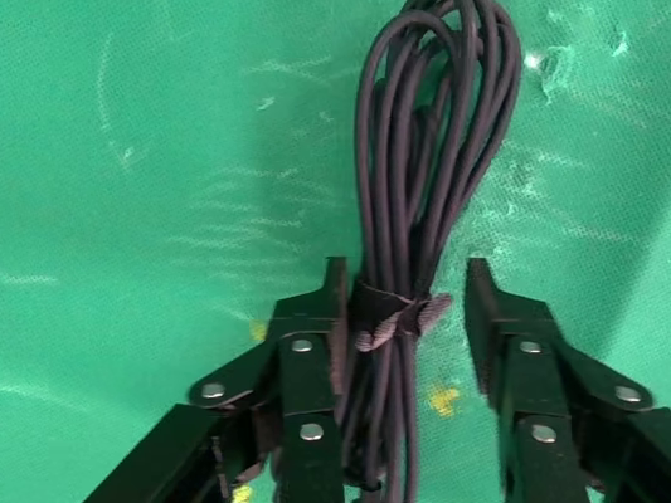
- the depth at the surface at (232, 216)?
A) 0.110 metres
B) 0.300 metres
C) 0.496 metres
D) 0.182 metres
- D)
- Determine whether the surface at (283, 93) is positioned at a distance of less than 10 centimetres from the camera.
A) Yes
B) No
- B)
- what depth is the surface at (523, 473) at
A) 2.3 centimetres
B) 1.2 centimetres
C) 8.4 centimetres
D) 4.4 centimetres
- C)
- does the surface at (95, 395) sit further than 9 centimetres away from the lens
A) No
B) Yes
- B)
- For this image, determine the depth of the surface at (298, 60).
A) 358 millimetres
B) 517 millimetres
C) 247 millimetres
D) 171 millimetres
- D)
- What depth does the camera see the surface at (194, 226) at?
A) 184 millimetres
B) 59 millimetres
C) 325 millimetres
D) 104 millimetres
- A)
